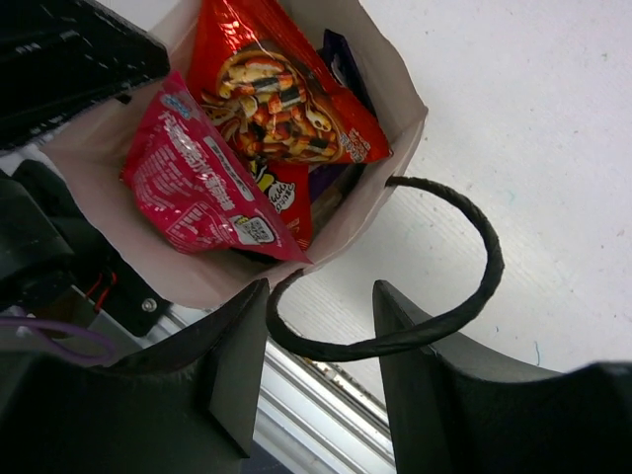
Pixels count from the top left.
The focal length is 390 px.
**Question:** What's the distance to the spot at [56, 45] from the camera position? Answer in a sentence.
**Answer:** The camera depth at the spot at [56, 45] is 12.4 centimetres.

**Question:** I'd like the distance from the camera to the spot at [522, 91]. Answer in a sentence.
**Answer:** In this image, the depth of the spot at [522, 91] is roughly 35.0 centimetres.

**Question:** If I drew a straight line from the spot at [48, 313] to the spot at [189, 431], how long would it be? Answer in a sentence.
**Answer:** distance from the spot at [48, 313] to the spot at [189, 431] is roughly 40.3 centimetres

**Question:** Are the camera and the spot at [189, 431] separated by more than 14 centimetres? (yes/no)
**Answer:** no

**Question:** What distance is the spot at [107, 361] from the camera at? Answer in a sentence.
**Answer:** In this image, the depth of the spot at [107, 361] is roughly 38.4 centimetres.

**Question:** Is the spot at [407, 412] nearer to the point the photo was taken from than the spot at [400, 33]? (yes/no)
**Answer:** yes

